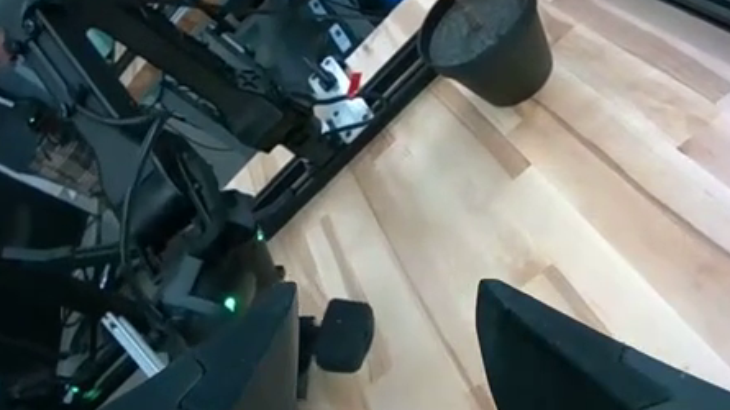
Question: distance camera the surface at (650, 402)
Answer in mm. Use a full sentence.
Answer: From where the picture was taken, the surface at (650, 402) is about 61 millimeters away.

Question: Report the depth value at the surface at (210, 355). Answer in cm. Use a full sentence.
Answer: The camera sees the surface at (210, 355) at a depth of 7.3 centimeters.

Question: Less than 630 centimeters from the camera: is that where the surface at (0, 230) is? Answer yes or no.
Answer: Yes

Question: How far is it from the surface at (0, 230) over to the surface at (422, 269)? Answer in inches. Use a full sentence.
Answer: The distance from the surface at (0, 230) to the surface at (422, 269) is 117.7 inches.

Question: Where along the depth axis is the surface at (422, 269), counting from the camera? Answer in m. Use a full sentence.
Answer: The camera is separated from the surface at (422, 269) by 0.545 meters.

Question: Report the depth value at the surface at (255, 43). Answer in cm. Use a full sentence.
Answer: From the viewpoint of this photo, the surface at (255, 43) is 267.1 centimeters away.

